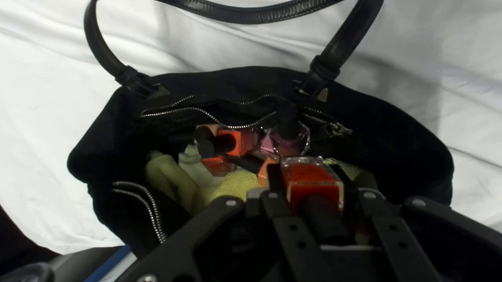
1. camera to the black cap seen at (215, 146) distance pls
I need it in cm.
The camera is 24.6 cm from the black cap seen at (215, 146).
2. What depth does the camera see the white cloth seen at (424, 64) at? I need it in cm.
It's roughly 24.5 cm from the lens.
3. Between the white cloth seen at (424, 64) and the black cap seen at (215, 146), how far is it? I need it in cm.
Somewhere around 19.2 cm.
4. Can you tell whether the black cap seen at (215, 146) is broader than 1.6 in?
nope
